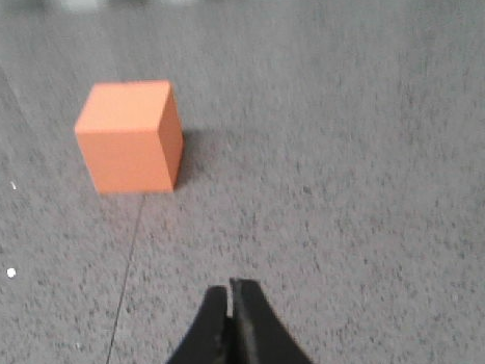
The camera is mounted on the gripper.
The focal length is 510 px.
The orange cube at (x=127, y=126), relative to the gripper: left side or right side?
left

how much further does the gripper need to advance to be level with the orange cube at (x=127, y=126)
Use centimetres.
25.0

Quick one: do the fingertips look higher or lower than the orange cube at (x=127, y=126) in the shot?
lower

